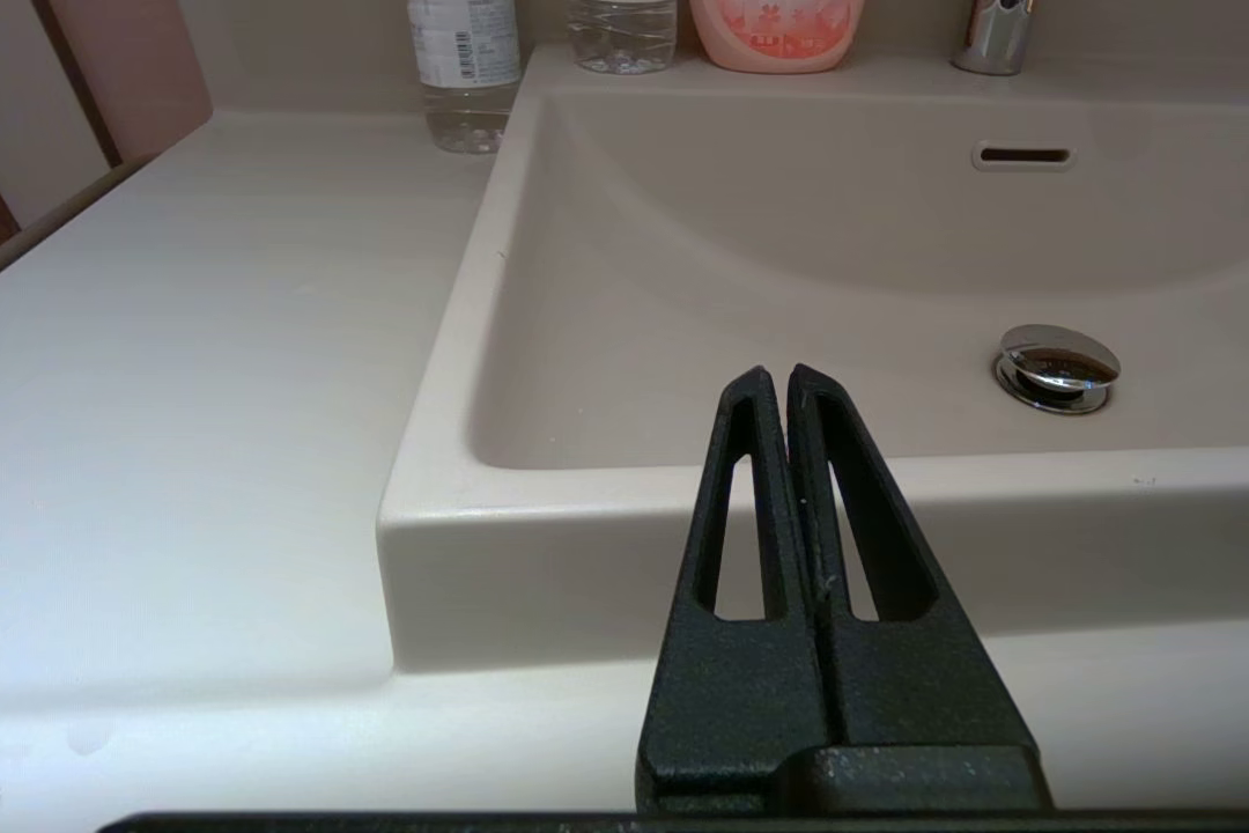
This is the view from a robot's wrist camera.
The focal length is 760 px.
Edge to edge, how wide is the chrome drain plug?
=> About 6.5 centimeters.
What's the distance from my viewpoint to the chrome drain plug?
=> 41.4 centimeters, roughly.
